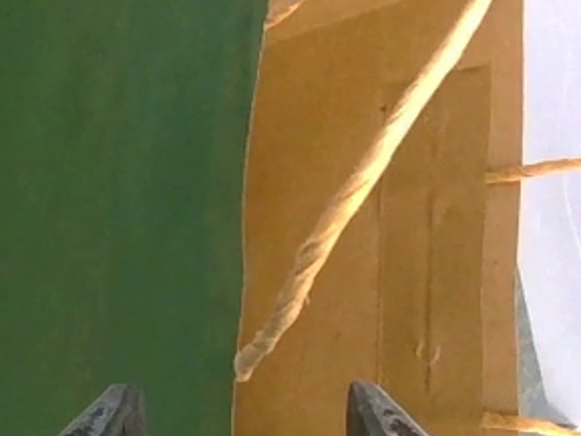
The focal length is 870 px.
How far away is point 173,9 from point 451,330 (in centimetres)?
13.3

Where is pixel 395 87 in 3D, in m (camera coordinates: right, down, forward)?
(0.036, -0.044, 0.306)

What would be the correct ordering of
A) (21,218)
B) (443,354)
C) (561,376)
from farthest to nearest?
(561,376) → (443,354) → (21,218)

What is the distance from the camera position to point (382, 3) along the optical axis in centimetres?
31.0

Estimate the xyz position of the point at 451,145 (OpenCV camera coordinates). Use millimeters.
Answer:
(53, -24, 295)

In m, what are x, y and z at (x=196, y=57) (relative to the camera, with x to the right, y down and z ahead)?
(-0.022, -0.037, 0.203)

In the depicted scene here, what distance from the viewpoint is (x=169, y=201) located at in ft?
0.651

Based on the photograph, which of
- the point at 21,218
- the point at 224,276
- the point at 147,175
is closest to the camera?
the point at 224,276

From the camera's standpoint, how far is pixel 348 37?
1.050 ft

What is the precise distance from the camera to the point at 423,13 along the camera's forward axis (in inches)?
11.93

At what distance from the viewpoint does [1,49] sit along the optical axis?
0.276 meters

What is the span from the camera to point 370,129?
1.014 ft

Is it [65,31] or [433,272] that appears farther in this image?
[433,272]

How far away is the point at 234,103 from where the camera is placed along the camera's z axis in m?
0.190

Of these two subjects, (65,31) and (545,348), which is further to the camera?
(545,348)

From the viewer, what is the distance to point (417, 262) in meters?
0.293

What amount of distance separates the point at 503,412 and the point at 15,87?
176 millimetres

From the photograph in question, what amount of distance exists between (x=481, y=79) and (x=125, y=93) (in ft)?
0.418

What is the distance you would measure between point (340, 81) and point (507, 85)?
0.198 feet

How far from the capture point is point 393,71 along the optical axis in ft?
1.008

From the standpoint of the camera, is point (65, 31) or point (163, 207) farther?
point (65, 31)

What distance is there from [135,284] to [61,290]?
0.107 ft
